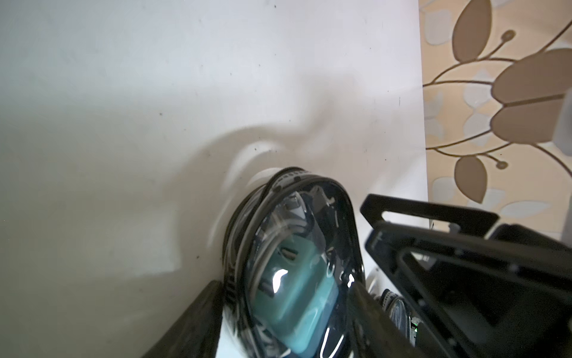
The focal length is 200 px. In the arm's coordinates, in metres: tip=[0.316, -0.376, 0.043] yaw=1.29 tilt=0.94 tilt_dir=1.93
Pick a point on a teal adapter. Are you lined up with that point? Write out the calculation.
Teal adapter: at (294, 297)
Spot straight below the gripper: (281, 289)
Offset right in the picture ~ 0.006 m
Offset up in the picture ~ -0.004 m
Picture right, in the arm's axes = (cos(yaw), sin(yaw)) = (cos(1.29), sin(1.29)) = (0.277, 0.961)
Picture up, in the arm's axes = (-sin(yaw), cos(yaw)) = (-0.961, 0.277)
Move = offset right * picture right + offset up * picture up = 0.006 * (0.277, 0.961) + (-0.004) * (-0.961, 0.277) = (0.006, 0.005) m
New position = tip + move = (0.316, -0.376) + (0.006, 0.005) = (0.322, -0.371) m
Distance to move = sqrt(0.006**2 + 0.005**2) = 0.008 m
Lined up (within 0.02 m)? 0.008 < 0.02, so yes
